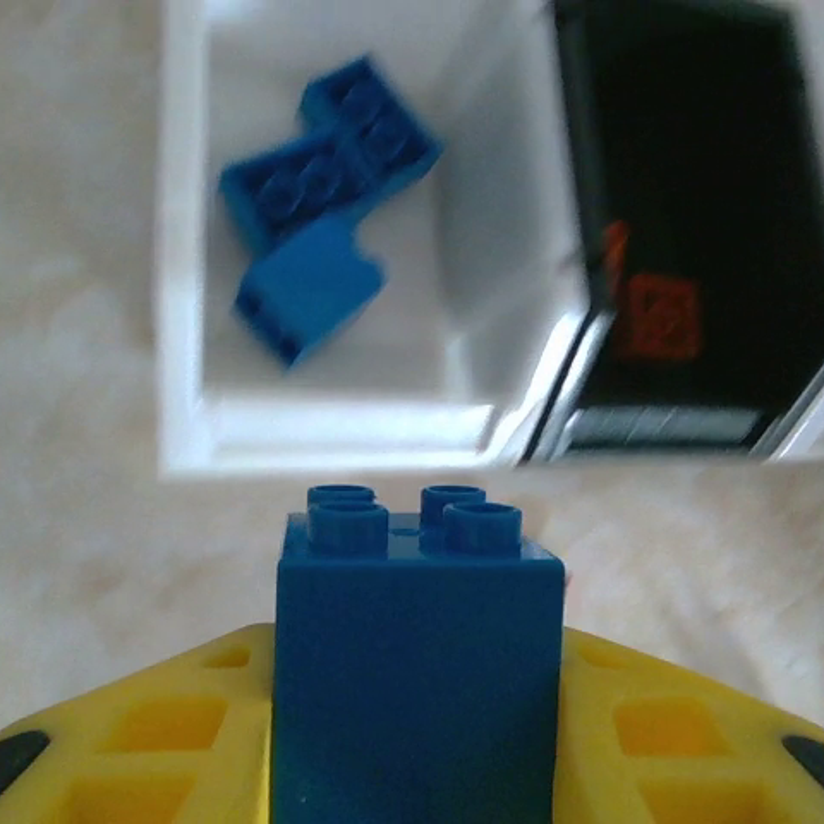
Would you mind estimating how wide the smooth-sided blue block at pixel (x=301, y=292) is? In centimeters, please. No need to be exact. Roughly 5 cm.
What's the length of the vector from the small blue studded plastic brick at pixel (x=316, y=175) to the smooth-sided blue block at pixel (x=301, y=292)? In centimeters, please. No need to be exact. Roughly 5 cm.
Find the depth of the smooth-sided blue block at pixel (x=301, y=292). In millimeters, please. Roughly 221 mm.
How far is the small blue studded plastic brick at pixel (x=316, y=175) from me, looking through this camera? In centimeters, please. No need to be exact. Roughly 25 cm.
